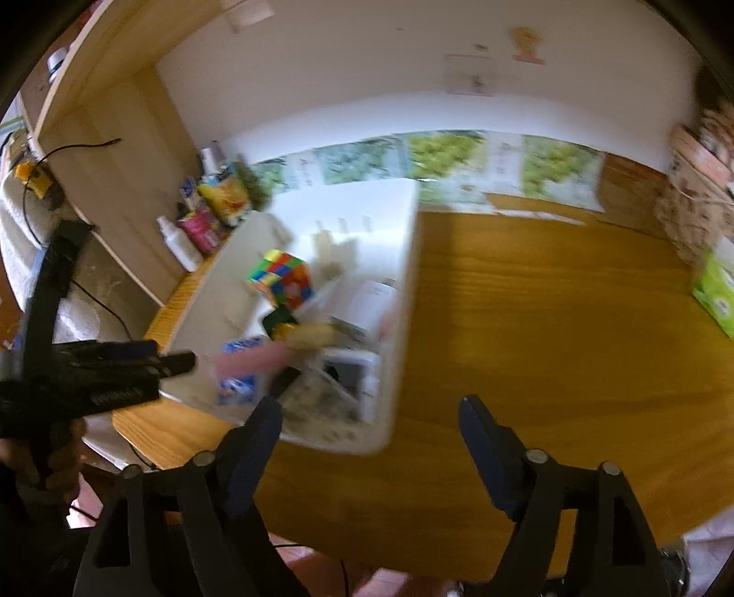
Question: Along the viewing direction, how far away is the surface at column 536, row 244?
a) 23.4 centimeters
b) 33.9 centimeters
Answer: b)

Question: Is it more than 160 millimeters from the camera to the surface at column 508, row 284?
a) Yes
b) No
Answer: a)

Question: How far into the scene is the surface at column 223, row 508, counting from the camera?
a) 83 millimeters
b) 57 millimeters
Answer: b)

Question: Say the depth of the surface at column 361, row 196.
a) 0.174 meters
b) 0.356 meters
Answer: b)

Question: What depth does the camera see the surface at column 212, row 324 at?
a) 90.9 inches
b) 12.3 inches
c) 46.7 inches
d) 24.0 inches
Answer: b)

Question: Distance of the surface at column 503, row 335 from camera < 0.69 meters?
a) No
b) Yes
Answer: b)

